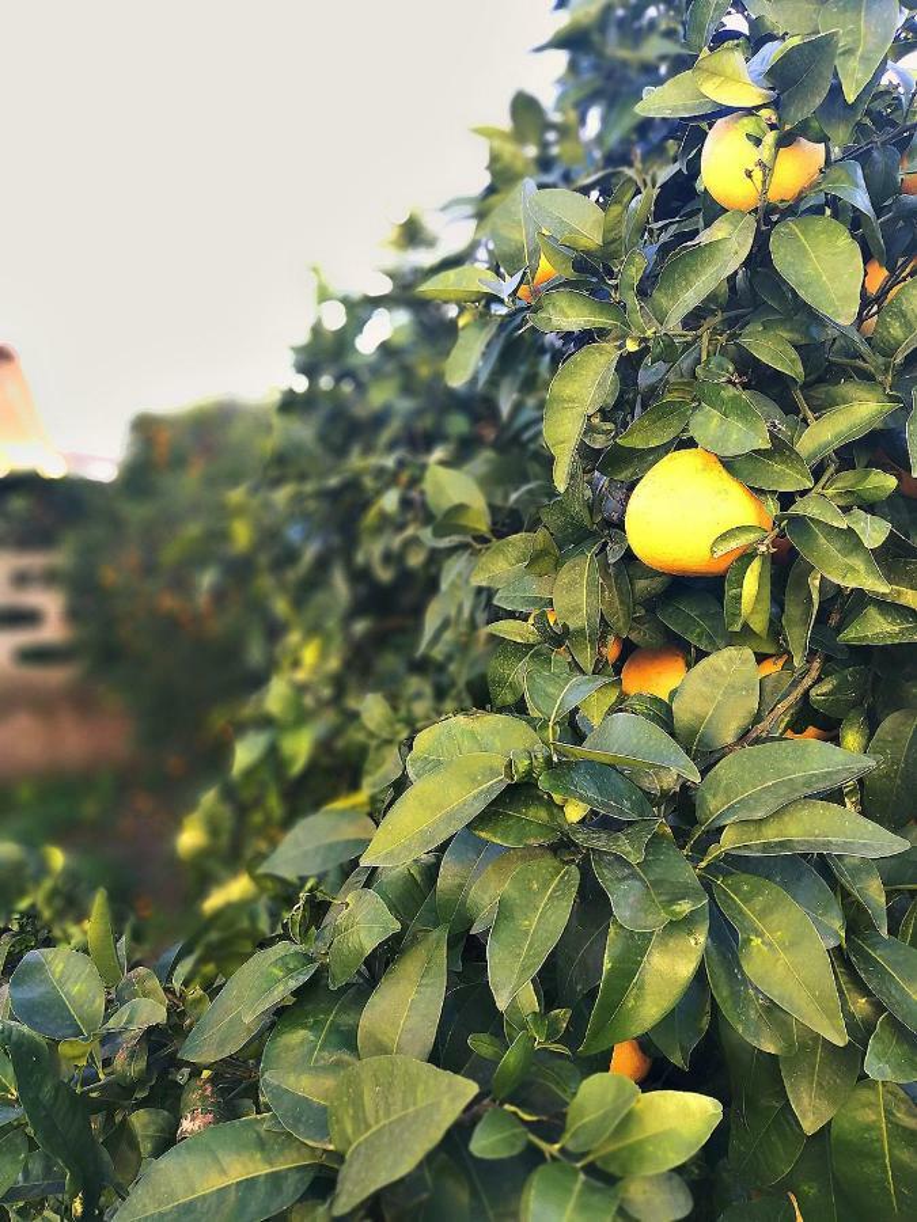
Question: What's the camera's distance to the bright yellow orange at (689, 513)?
Answer: 0.602 m.

Question: Which sits further from the lens, the point at (769, 789) or the point at (880, 801)?
Answer: The point at (880, 801).

Question: Give the depth of the green leaf at (773, 778) relative to the camera.
Answer: 0.514 m.

Question: What's the camera depth reading for the point at (893, 625)?
Answer: 0.577 m.

